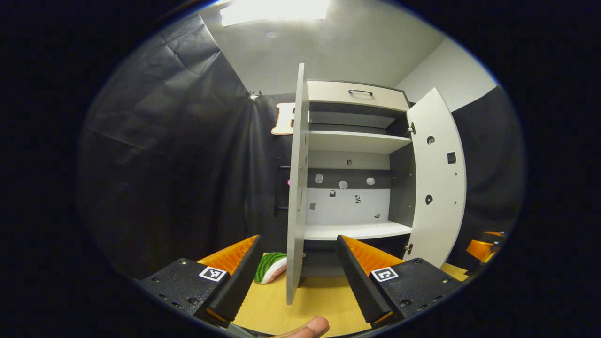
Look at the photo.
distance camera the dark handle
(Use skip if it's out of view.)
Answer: Maybe 54.6 cm.
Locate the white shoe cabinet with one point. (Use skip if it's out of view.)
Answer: x=357, y=141
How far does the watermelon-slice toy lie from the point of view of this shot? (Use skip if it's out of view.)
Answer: 55.3 cm.
